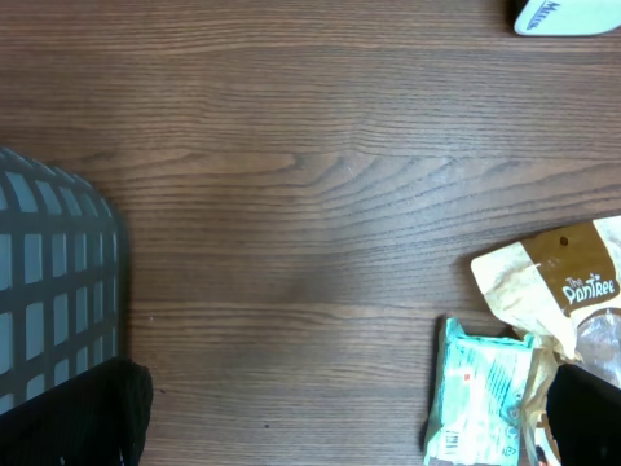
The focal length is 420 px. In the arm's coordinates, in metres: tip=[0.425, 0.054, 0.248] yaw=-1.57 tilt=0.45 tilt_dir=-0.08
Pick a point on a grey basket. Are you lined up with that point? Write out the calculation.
Grey basket: pixel (27, 233)
Where the gripper would land: (331, 273)
Gap right in the image ~ -0.146 m
Gap up in the image ~ 0.032 m
Image right, in the arm's axes = (cos(yaw), sin(yaw)) = (cos(-1.57), sin(-1.57)) = (0.001, -1.000)
Image up, in the arm's axes = (-sin(yaw), cos(yaw)) = (1.000, 0.001)
Move = gap right * image right + gap up * image up = -0.146 * (0.001, -1.000) + 0.032 * (1.000, 0.001) = (0.032, 0.146) m
Goal = tip + move = (0.425, 0.054) + (0.032, 0.146) = (0.457, 0.200) m
Length of the move = sqrt(0.032**2 + 0.146**2) = 0.149 m
Lined up (within 0.02 m)? 0.149 >= 0.02, so no
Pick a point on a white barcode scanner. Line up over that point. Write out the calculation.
White barcode scanner: pixel (559, 23)
Where the gripper would land: (331, 273)
Gap right in the image ~ 0.175 m
Gap up in the image ~ 0.200 m
Image right, in the arm's axes = (cos(yaw), sin(yaw)) = (cos(-1.57), sin(-1.57)) = (0.001, -1.000)
Image up, in the arm's axes = (-sin(yaw), cos(yaw)) = (1.000, 0.001)
Move = gap right * image right + gap up * image up = 0.175 * (0.001, -1.000) + 0.200 * (1.000, 0.001) = (0.200, -0.175) m
Goal = tip + move = (0.425, 0.054) + (0.200, -0.175) = (0.625, -0.121) m
Length of the move = sqrt(0.200**2 + (-0.175)**2) = 0.266 m
Lined up to begin with (within 0.02 m)? 0.266 >= 0.02, so no
